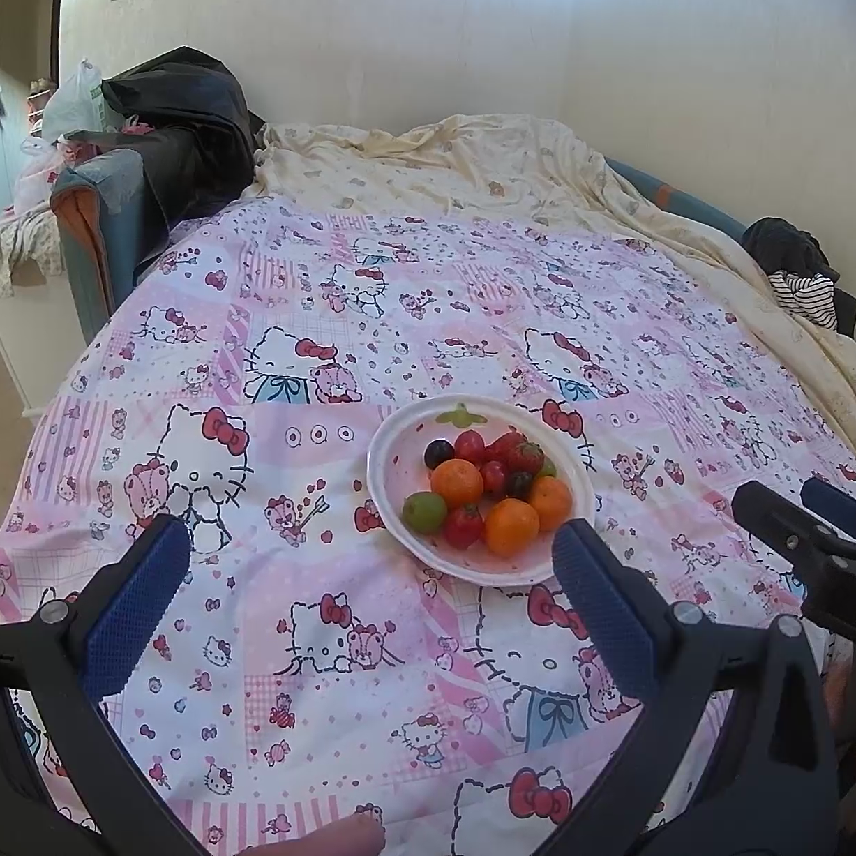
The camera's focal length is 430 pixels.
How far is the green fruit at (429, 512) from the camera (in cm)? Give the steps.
True span ≈ 3.4 cm
Opposite edges: (402, 512), (447, 512)
Apparent span = 447 − 402 = 45 px
Depth = focal length × true span ÷ apparent span = 430 × 3.4 ÷ 45 = 32.5 cm
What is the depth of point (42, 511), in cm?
25.0
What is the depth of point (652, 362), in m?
0.507
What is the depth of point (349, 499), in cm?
32.4
